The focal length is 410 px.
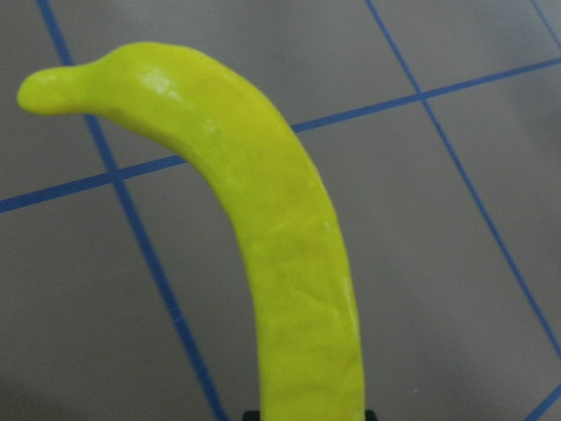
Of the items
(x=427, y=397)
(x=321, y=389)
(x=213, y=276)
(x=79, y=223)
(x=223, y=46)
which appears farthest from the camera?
(x=223, y=46)

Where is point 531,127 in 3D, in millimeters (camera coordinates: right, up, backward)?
(378, 125, -615)

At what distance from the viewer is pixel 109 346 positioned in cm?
31.9

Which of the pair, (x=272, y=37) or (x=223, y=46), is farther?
(x=272, y=37)

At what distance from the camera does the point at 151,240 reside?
355mm

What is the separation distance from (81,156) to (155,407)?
217mm

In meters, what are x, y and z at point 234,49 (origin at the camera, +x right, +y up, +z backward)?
(-0.050, 0.175, -0.447)

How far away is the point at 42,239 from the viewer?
0.323 m

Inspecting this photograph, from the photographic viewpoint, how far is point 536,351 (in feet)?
1.595

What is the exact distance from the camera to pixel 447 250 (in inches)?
18.92

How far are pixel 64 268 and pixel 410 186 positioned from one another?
0.373 meters

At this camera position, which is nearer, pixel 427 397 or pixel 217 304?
pixel 217 304

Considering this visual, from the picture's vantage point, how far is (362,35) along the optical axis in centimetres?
53.2

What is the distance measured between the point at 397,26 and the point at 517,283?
0.373 m

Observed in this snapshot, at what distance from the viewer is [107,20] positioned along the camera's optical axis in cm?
39.9

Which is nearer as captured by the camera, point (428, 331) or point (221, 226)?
point (221, 226)

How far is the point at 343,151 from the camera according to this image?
464 mm

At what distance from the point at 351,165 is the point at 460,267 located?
0.177 meters

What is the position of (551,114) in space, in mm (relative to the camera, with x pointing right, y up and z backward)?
(430, 153, -647)

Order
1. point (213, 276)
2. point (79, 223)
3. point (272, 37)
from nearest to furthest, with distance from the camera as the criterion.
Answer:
1. point (79, 223)
2. point (213, 276)
3. point (272, 37)

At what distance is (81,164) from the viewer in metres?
0.351

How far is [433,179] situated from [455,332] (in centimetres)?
18.2

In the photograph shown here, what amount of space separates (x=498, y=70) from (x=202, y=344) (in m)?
0.589
